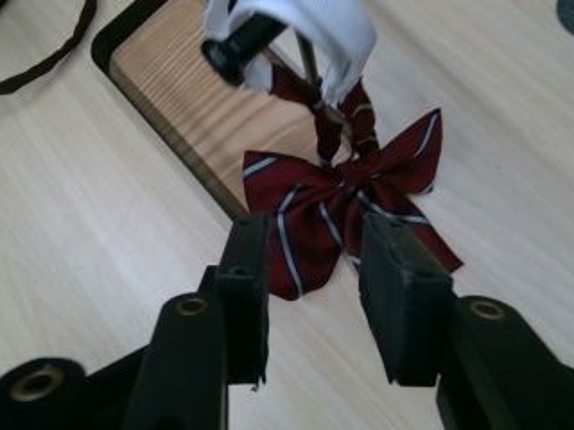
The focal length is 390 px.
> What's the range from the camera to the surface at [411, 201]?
Roughly 10 inches.
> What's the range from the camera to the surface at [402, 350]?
Roughly 3 inches.
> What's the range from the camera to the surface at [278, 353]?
Roughly 10 inches.
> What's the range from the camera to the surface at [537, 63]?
Roughly 11 inches.
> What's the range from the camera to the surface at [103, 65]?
Roughly 12 inches.
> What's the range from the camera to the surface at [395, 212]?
Roughly 10 inches.
